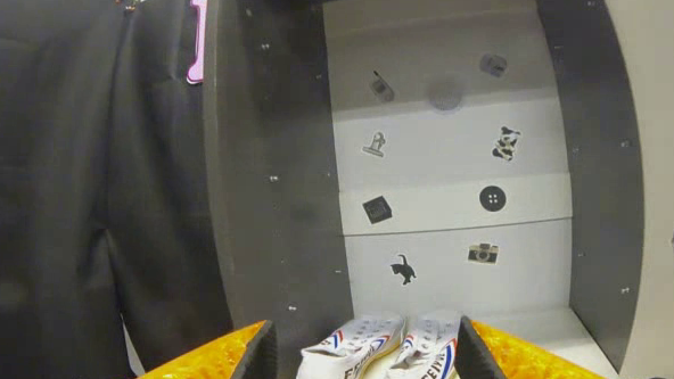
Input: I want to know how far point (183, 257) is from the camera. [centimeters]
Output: approximately 73 centimeters
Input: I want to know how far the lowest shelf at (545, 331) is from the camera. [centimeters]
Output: approximately 40 centimeters
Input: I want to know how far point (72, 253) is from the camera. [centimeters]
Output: approximately 69 centimeters
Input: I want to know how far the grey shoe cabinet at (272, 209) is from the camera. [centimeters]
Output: approximately 37 centimeters
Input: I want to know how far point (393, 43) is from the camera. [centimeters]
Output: approximately 54 centimeters
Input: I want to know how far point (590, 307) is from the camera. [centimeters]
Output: approximately 36 centimeters
